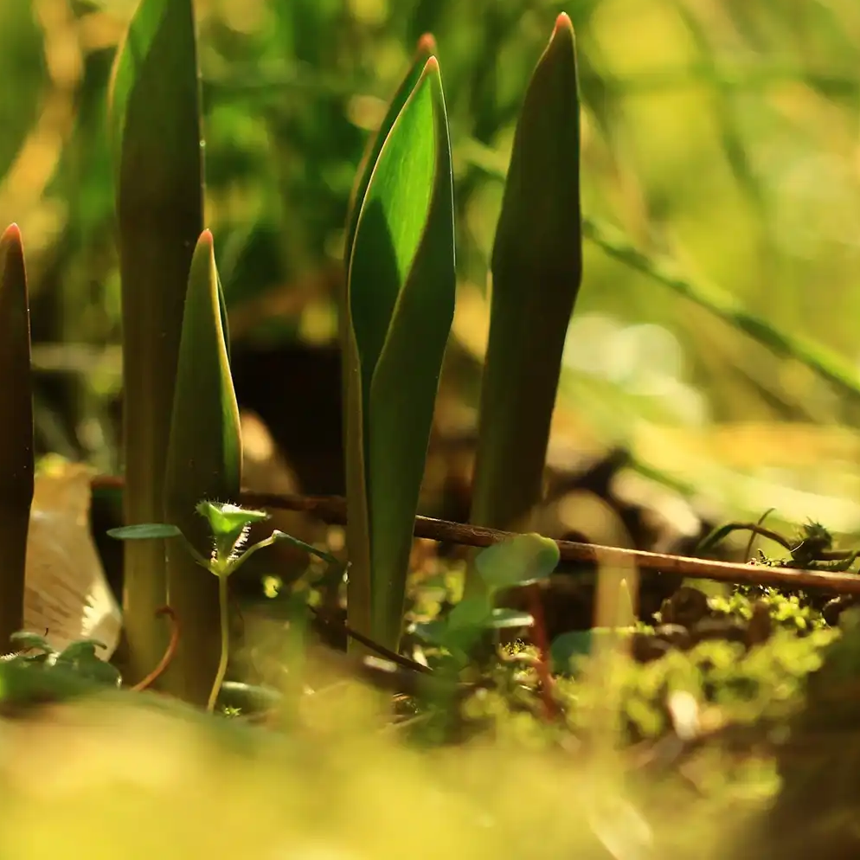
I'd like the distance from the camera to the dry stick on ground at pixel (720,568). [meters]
0.203 m.
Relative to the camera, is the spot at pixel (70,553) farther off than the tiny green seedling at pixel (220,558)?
Yes.
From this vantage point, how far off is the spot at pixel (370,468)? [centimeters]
20.4 cm.
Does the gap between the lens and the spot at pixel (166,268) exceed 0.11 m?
Yes.
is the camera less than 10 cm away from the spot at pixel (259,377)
No.
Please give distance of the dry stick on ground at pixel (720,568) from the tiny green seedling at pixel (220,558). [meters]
0.056 m.
